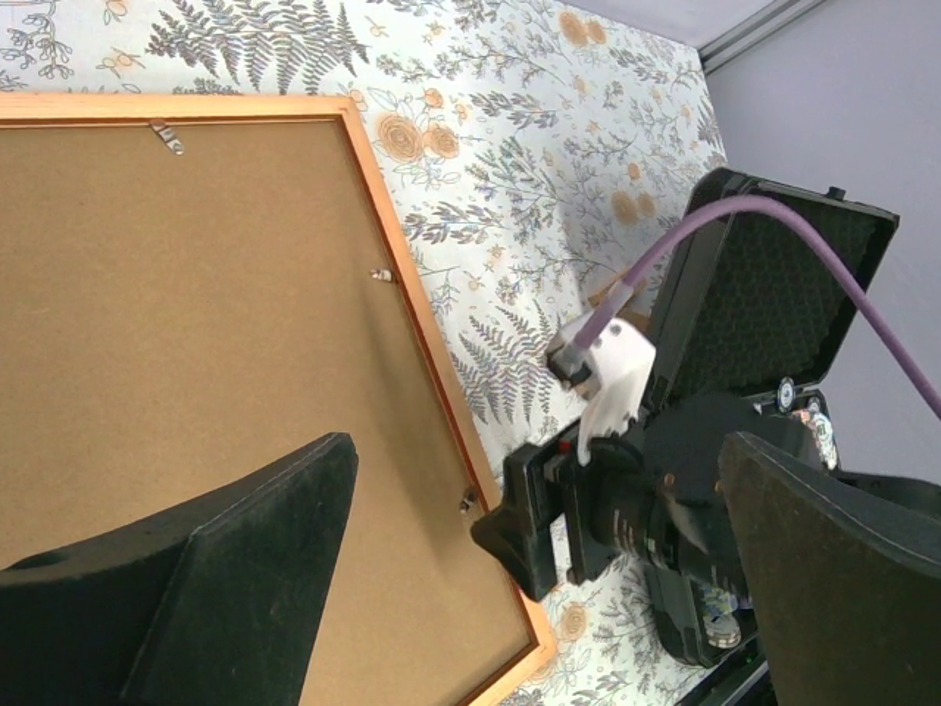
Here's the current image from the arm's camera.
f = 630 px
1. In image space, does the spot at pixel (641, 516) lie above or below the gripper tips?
Below.
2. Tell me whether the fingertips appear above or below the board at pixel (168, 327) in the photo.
Below.
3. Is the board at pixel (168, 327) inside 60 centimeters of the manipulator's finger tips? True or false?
True.
